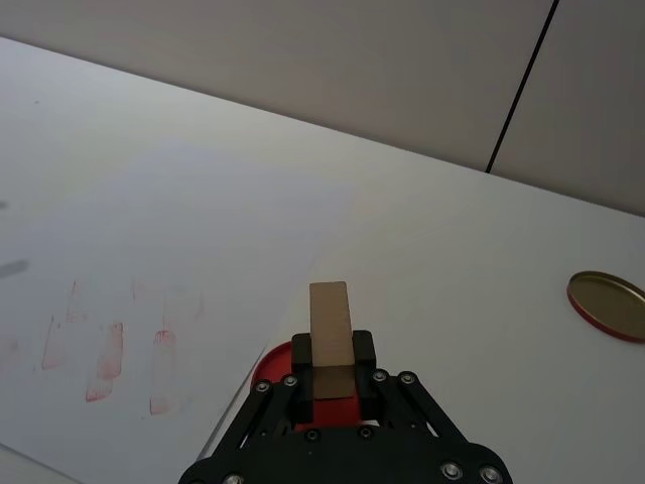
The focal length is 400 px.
depth to the spot at (202, 172) ... 37.6 centimeters
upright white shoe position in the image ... Not in the image
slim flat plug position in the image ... Not in view
